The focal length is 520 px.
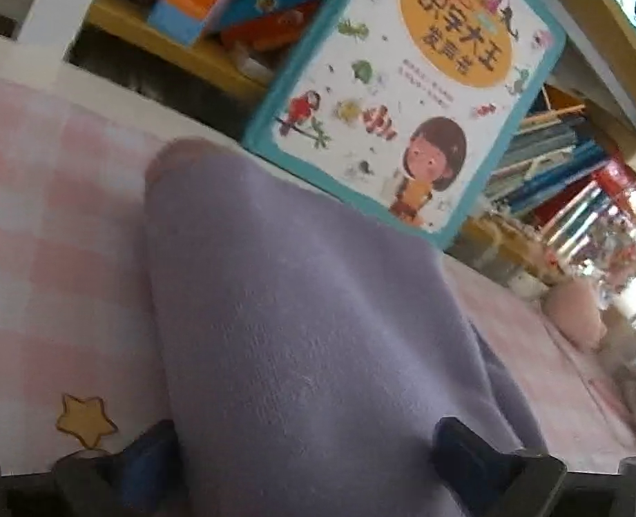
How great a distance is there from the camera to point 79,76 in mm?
319

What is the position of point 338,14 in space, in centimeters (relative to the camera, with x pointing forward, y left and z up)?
(37.9, -1.6, 19.5)

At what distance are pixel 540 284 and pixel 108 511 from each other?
66.7 centimetres

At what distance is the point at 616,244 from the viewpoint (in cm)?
71.1

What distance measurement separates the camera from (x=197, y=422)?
0.412ft

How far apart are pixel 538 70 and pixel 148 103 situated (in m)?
0.386

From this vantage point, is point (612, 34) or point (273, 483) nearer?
point (273, 483)

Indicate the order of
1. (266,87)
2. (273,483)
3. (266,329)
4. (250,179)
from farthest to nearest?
(266,87) → (250,179) → (266,329) → (273,483)

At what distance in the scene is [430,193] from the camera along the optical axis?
19.26 inches

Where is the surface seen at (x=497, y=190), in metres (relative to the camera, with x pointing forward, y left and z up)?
(0.631, -0.229, 0.089)

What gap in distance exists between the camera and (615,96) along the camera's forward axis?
24.55 inches

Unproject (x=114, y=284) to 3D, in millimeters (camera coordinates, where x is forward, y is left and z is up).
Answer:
(199, 83, -10)

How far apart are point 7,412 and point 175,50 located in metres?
0.316

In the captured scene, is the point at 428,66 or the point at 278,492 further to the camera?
the point at 428,66

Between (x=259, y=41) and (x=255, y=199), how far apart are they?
0.301 metres

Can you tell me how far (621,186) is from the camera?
691 millimetres

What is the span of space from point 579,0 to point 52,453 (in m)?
0.596

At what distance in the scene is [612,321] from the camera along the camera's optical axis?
73.3 cm

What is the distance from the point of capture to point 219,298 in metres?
0.149

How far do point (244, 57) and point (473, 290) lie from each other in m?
0.313

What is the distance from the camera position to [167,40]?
14.19 inches

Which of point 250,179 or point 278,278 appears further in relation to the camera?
point 250,179

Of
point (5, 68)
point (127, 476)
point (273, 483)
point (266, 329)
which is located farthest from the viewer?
point (5, 68)
